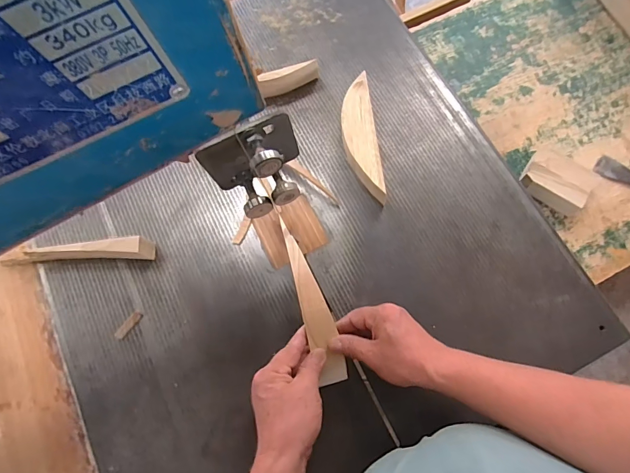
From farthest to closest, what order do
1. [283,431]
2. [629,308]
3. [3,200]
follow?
[629,308] → [283,431] → [3,200]

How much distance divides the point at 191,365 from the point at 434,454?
0.318 meters

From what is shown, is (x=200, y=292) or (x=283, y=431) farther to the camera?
(x=200, y=292)

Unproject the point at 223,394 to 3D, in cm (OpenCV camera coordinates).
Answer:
(-11.2, 19.7, 49.5)

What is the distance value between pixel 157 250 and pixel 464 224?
0.437m

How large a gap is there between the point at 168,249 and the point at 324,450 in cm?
33.5

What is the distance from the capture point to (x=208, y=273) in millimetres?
545

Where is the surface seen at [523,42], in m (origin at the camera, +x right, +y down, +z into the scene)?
(0.435, -0.402, 0.761)

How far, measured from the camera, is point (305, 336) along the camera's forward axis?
458 millimetres

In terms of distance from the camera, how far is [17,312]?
55.6 cm

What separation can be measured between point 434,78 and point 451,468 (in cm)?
55.4

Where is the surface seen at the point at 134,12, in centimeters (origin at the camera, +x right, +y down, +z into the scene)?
(-5.4, -6.8, 12.3)

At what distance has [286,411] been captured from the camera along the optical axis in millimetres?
382

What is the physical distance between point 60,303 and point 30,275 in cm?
6.5

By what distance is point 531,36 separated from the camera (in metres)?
0.764

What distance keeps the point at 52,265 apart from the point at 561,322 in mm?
694

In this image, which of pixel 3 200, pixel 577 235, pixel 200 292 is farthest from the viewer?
pixel 577 235

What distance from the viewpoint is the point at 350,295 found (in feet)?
1.700

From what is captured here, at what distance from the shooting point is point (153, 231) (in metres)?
0.576

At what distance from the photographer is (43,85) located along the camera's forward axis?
0.430 feet

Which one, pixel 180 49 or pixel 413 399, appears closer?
pixel 180 49

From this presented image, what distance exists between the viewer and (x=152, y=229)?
57.8 centimetres

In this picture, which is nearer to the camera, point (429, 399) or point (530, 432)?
point (530, 432)
